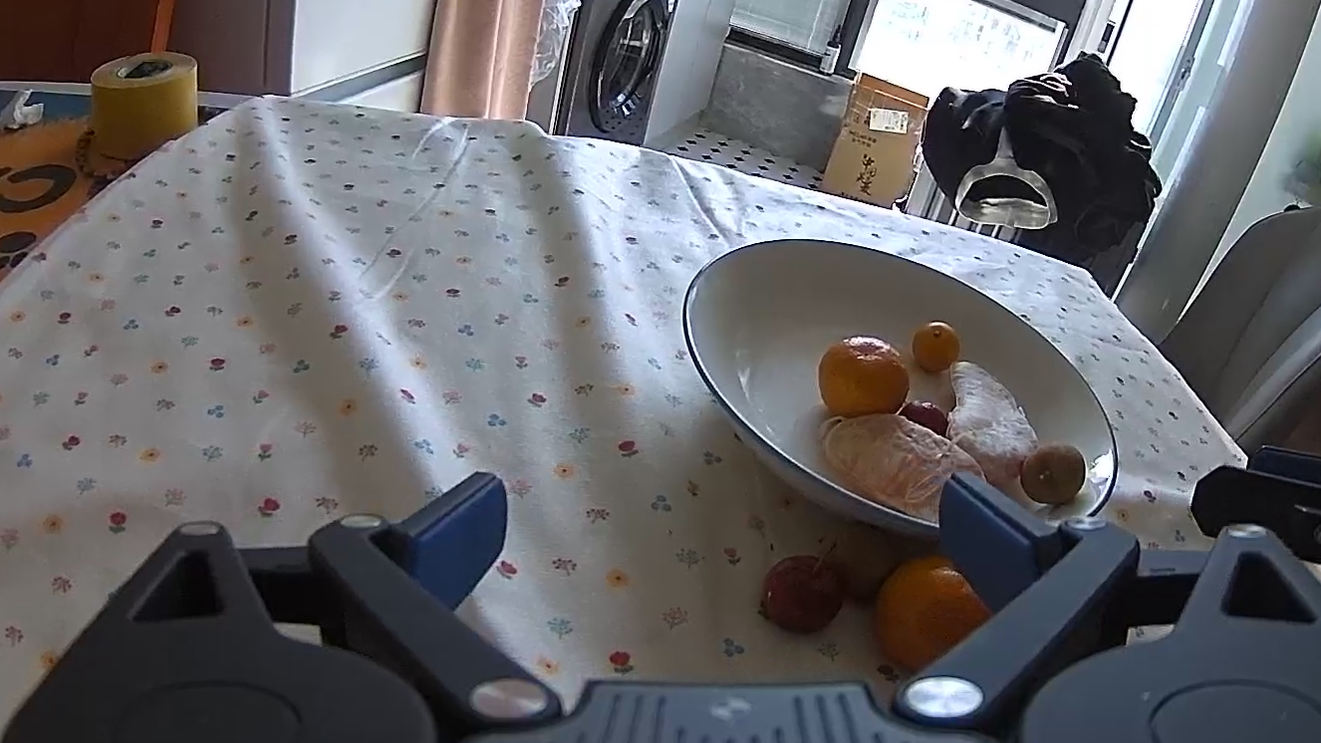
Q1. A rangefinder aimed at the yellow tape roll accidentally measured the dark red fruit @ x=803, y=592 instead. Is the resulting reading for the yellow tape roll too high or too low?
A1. too low

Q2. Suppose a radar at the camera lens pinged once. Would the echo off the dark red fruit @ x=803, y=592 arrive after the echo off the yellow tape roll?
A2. no

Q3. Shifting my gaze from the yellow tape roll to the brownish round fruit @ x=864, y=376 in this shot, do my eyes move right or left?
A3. right

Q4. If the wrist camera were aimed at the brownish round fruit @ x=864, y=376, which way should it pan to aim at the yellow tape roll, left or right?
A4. left

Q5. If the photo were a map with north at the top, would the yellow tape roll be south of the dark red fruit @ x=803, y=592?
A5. no

